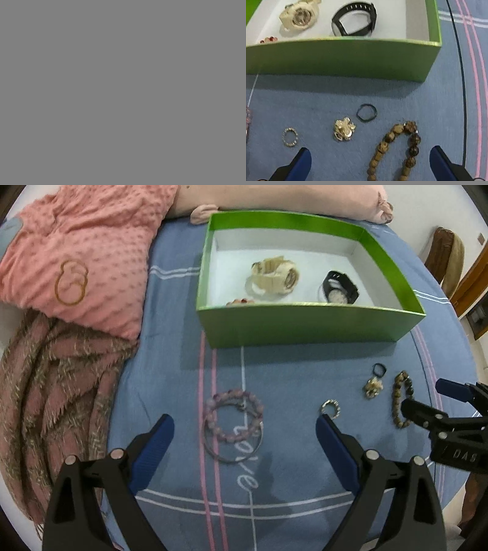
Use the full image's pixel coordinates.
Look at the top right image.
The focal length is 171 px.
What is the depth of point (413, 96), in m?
0.19
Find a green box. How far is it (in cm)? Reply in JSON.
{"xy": [330, 61], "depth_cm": 16.7}
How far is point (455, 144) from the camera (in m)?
0.17
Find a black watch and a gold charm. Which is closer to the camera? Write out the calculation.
Black watch: at (354, 18), depth ≈ 22.8 cm
Gold charm: at (344, 130), depth ≈ 16.9 cm
Comparison: 16.9 < 22.8
Closer to the camera: gold charm
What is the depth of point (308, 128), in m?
0.18
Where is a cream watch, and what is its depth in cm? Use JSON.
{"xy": [300, 14], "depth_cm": 20.5}
